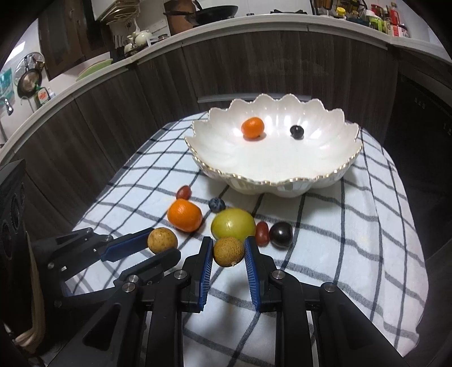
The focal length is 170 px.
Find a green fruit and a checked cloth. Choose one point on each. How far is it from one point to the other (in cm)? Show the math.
Green fruit: pixel (233, 222), depth ~ 16.9 cm
Checked cloth: pixel (355, 237), depth ~ 16.2 cm
Offset across the image ~ 14.7 cm
Depth offset = 16.9 - 16.2 = 0.7 cm
Straight-line distance = sqrt(offset across the image**2 + depth offset**2) = sqrt(14.7**2 + 0.7**2) = 14.7 cm
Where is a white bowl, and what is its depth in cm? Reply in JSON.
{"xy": [283, 166], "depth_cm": 26.1}
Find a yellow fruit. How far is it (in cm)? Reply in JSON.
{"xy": [228, 250], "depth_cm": 10.8}
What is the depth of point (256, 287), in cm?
7.2
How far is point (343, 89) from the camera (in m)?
0.52
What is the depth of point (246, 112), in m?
0.35
